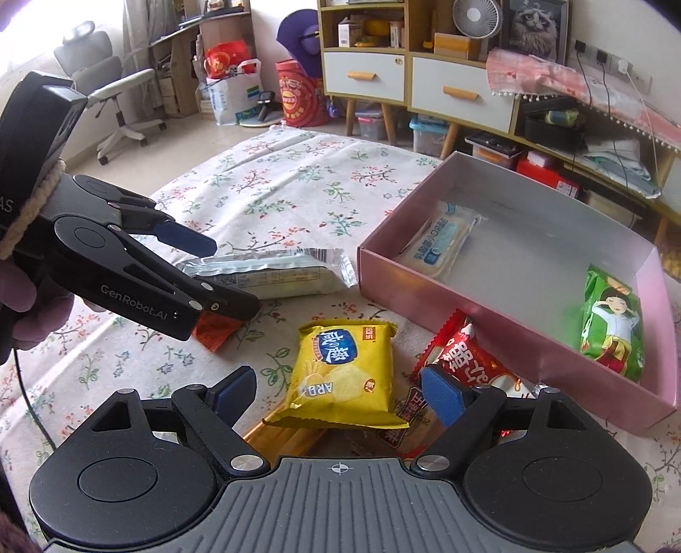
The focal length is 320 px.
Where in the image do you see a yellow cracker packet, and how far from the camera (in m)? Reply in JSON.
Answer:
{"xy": [345, 374], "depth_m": 0.132}

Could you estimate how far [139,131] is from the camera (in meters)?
1.70

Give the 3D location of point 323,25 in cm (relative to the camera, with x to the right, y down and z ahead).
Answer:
(-6.9, -104.4, 90.8)

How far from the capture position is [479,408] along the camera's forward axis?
0.08 m

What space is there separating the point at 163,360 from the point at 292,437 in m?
0.12

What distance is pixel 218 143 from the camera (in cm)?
141.9

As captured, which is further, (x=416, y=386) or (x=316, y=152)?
(x=316, y=152)

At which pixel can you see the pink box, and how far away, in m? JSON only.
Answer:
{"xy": [511, 340], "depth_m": 0.167}

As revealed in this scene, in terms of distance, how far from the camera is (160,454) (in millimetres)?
53

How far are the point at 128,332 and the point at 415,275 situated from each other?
226mm

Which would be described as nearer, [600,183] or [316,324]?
[316,324]

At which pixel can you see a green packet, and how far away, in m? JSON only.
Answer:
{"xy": [613, 323], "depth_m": 0.153}

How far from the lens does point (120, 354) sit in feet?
0.67

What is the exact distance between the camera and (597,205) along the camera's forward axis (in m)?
0.75

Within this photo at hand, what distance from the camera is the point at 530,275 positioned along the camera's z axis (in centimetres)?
24.1

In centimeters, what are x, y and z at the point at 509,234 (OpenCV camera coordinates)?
(16.3, -5.8, 27.5)

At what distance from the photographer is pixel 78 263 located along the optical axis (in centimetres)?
9.4

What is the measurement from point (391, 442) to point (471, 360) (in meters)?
0.06

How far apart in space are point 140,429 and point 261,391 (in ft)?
0.42

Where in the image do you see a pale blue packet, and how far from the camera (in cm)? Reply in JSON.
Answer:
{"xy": [443, 234], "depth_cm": 23.6}

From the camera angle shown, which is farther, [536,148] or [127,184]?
[127,184]
